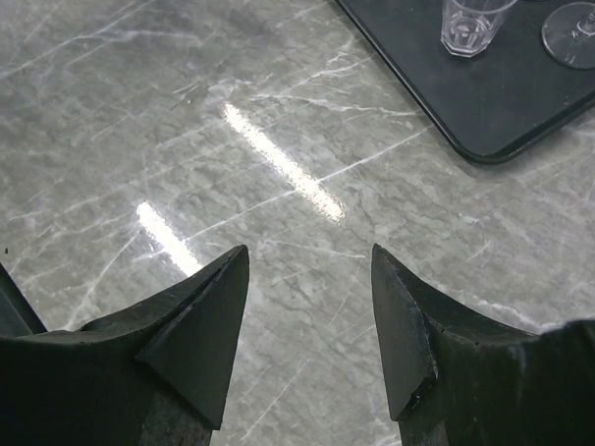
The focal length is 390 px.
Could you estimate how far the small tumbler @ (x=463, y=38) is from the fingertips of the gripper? 12.5 in
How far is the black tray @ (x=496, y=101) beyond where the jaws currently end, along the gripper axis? 9.1 in
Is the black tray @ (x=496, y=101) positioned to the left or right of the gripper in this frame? right
